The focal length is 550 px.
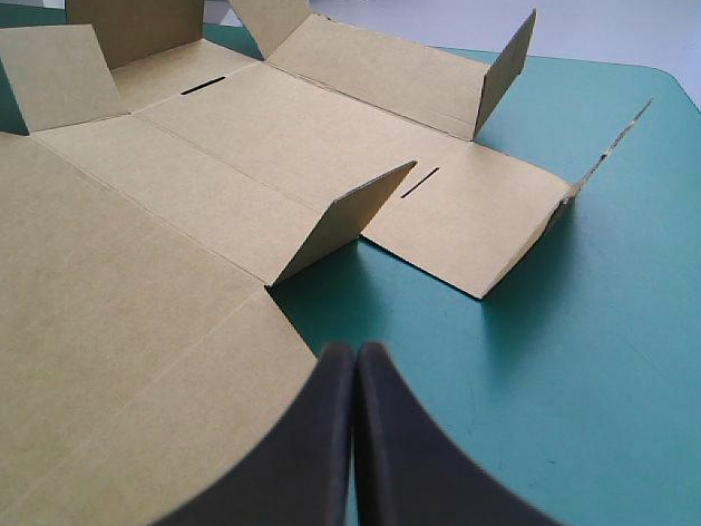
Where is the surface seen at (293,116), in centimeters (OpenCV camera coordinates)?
(-5.7, -14.7, 54.7)

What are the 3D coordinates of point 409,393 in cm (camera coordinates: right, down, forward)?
(1.0, 2.3, 9.7)

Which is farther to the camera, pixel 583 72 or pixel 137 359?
pixel 583 72

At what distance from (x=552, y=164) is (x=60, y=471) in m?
0.45

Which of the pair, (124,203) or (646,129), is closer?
(124,203)

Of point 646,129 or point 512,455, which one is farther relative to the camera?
point 646,129

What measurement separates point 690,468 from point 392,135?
35.8cm

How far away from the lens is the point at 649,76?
2.222 feet

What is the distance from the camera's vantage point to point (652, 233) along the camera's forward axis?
441 mm

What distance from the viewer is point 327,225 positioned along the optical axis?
33.1 cm

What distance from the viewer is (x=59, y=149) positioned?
47.0 centimetres

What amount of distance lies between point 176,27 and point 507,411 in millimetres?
536

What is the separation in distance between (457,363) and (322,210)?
170mm

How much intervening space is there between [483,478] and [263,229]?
1.167 ft

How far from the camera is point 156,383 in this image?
0.31 meters

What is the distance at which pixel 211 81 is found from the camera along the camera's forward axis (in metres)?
0.59

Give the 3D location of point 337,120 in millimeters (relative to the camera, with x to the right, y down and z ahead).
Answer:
(-13, -142, 545)

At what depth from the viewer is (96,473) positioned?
27.0cm

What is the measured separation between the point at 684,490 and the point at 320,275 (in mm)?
237

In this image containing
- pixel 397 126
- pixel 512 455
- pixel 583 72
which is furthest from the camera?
pixel 583 72

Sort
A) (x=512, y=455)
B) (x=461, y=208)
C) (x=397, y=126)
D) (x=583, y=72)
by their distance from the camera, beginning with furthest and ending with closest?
(x=583, y=72)
(x=397, y=126)
(x=461, y=208)
(x=512, y=455)

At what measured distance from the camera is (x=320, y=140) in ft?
1.69

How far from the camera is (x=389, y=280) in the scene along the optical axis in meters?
0.38
